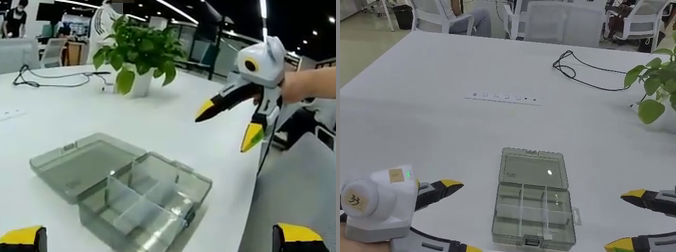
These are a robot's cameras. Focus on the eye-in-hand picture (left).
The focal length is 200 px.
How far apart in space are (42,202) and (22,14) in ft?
13.549

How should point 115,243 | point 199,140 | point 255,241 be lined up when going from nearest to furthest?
point 115,243 < point 255,241 < point 199,140

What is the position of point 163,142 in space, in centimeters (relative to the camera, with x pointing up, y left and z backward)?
(-3.9, 1.1, -47.0)

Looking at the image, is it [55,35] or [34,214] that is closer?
[34,214]

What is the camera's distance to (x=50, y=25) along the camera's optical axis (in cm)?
285.6

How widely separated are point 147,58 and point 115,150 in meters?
0.445

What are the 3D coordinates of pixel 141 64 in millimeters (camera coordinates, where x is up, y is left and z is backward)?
(223, 93, -687)

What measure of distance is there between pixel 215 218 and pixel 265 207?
0.353 feet

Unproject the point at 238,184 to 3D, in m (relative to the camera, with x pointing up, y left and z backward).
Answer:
(-0.118, -0.146, -0.375)

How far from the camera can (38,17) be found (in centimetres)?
258.0

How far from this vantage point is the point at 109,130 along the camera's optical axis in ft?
1.520

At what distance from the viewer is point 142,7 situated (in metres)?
4.899

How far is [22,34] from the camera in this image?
2747mm

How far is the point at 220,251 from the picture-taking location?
0.218 meters

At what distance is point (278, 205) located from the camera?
27.9 centimetres

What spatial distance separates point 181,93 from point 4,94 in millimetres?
823

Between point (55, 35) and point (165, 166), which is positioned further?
point (55, 35)

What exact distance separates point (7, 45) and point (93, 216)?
115.3cm

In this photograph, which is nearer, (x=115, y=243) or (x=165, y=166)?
(x=115, y=243)

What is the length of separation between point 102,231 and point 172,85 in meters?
1.058

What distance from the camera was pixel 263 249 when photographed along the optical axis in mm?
223

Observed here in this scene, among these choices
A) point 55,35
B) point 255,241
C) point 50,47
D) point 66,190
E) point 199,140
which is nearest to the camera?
point 66,190

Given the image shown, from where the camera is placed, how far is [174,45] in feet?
2.308
